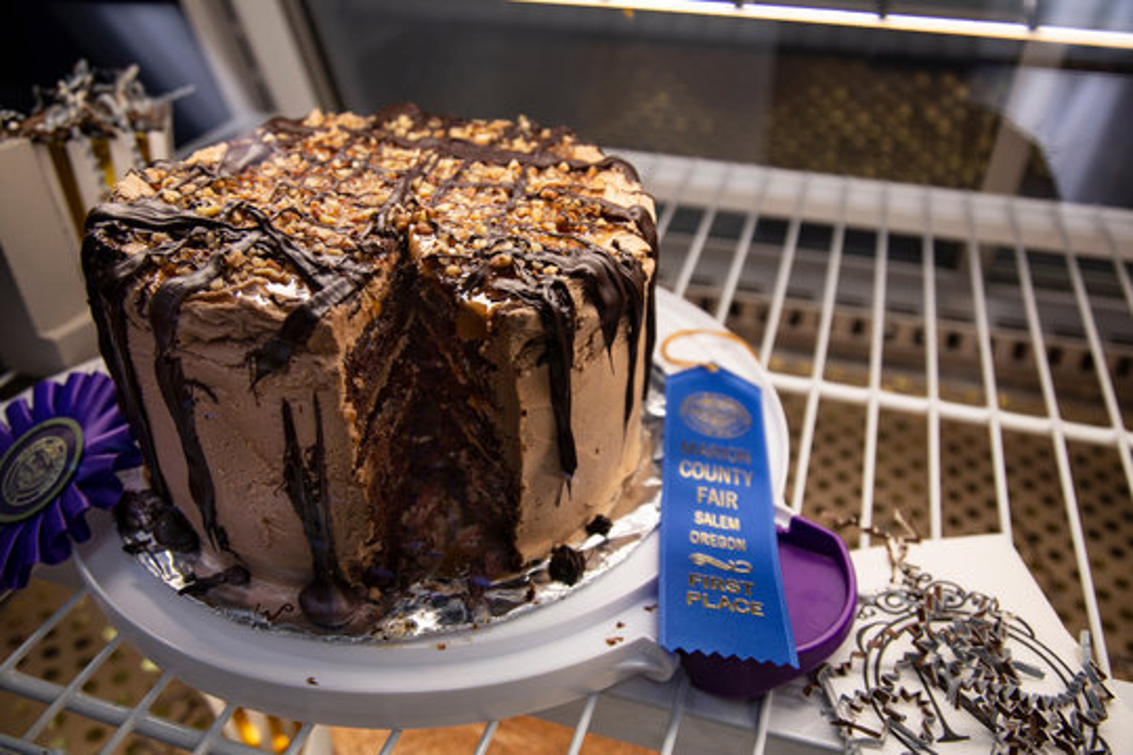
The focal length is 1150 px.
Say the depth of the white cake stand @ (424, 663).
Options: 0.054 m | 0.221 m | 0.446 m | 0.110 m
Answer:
0.446 m
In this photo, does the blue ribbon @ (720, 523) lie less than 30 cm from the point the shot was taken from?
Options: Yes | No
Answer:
No
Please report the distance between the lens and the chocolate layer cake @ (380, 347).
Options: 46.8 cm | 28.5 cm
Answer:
46.8 cm
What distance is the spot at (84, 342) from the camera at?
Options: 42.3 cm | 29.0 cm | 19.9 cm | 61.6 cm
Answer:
61.6 cm
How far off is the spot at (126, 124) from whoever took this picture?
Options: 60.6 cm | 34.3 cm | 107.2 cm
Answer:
60.6 cm
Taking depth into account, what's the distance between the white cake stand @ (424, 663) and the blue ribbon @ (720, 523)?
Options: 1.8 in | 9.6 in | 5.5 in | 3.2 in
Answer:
5.5 in
